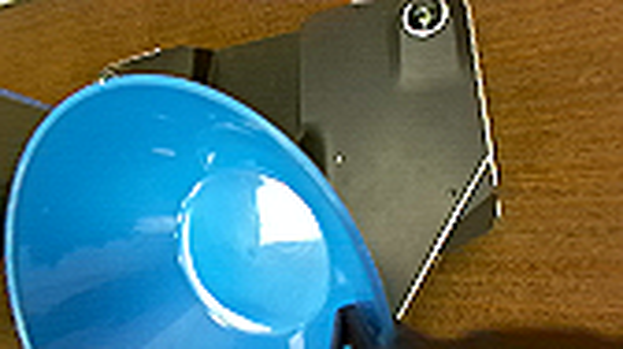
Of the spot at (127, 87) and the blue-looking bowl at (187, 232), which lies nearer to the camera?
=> The spot at (127, 87)
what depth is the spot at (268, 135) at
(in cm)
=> 12.8 cm
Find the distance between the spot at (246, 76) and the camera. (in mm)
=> 564 mm
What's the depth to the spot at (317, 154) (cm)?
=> 44.1 cm
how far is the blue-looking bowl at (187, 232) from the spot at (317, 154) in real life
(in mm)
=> 266 mm
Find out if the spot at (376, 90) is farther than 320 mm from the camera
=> Yes
